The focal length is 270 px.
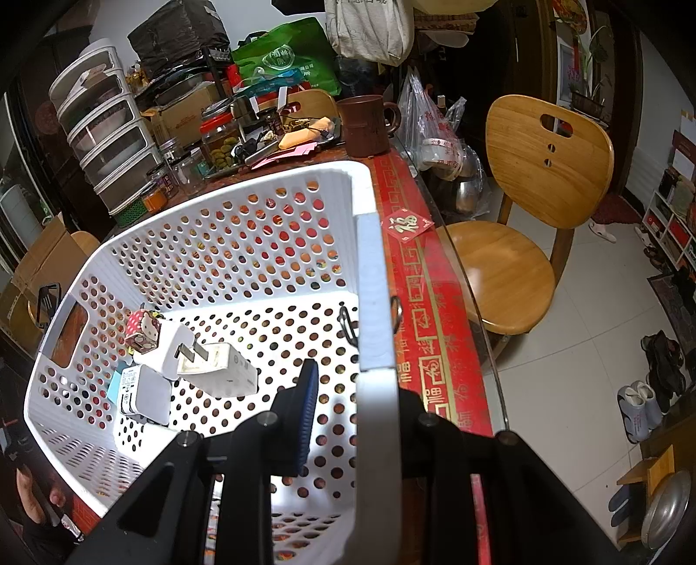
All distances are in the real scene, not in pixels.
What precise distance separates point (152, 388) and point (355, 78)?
1188 millimetres

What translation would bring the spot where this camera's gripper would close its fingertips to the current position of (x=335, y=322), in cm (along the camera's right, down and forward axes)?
(-0.9, -1.6, 9.9)

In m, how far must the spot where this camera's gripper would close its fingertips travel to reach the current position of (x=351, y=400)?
0.071

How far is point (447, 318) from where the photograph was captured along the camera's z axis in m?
0.220

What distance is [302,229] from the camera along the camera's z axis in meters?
0.202

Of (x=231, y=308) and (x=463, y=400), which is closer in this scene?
(x=463, y=400)

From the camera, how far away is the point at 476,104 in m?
0.618

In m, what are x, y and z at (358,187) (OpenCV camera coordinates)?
(0.008, -0.059, 0.133)

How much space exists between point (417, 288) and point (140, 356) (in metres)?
0.282

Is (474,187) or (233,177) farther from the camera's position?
(474,187)

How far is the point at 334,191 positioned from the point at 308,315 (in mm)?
113

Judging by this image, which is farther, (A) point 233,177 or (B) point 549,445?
(B) point 549,445

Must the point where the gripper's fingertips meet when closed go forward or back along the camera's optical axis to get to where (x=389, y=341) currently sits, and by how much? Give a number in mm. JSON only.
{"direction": "back", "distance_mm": 53}

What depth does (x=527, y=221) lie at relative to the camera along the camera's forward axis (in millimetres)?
1275

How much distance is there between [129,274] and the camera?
23.7 centimetres

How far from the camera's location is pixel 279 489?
148 millimetres

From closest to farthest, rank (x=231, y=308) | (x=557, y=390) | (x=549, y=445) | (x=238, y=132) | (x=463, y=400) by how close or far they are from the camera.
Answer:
(x=463, y=400) → (x=231, y=308) → (x=238, y=132) → (x=549, y=445) → (x=557, y=390)

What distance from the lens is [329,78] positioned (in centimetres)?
79.3

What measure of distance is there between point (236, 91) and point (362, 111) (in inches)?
30.00

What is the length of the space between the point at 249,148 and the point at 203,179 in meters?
0.154

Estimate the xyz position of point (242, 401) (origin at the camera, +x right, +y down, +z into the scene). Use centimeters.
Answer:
(-8.2, 8.3, 19.5)

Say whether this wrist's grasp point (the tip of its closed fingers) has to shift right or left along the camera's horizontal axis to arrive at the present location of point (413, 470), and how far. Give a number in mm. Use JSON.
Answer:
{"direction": "right", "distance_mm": 19}

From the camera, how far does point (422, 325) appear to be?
22.2 centimetres

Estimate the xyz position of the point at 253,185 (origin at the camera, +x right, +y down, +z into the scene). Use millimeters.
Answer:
(-66, -83, 175)

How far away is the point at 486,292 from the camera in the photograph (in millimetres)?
659

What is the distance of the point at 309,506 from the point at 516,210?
176.6 cm

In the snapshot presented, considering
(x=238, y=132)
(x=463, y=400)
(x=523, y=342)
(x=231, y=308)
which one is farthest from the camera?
(x=523, y=342)
